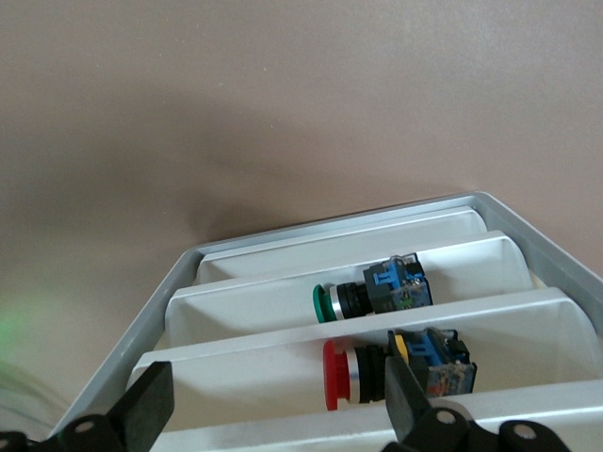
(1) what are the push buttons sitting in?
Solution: a white divided tray
(2) To point the jaws dead-on at the green-capped button near (372, 292), how much should they move horizontally and vertically in the gripper's own frame (inches)?
Solution: right 2, then up 1
(3) How much does the wrist need to advance for the fingertips to be even with the green-capped button near (372, 292) (inches)?
Solution: 3
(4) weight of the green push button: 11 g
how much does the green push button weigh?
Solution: the green push button weighs 11 g.
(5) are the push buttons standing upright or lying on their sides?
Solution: lying on their sides
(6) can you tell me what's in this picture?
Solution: a gripper's black fingers are over a white tray with slots, with a green push button and a red push button lying in separate slots against a plain brownish background.
